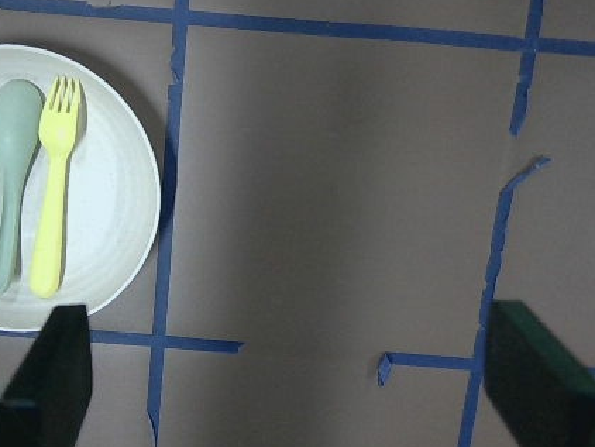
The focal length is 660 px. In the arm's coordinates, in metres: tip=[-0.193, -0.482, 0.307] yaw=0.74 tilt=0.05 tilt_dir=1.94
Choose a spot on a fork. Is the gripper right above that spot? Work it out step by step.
Fork: at (59, 119)
Going straight down, the gripper lands at: (256, 146)
Error right in the image: about -0.132 m
Error up in the image: about 0.023 m
Image right, in the arm's axes = (cos(yaw), sin(yaw)) = (cos(0.74), sin(0.74)) = (0.738, 0.674)
Image up, in the arm's axes = (-sin(yaw), cos(yaw)) = (-0.674, 0.738)
Move = error right * image right + error up * image up = -0.132 * (0.738, 0.674) + 0.023 * (-0.674, 0.738) = (-0.113, -0.072) m
Goal = tip + move = (-0.193, -0.482) + (-0.113, -0.072) = (-0.306, -0.554) m
Distance to move = sqrt((-0.113)^2 + (-0.072)^2) = 0.134 m
Lined up (within 0.02 m)? 0.134 >= 0.02, so no
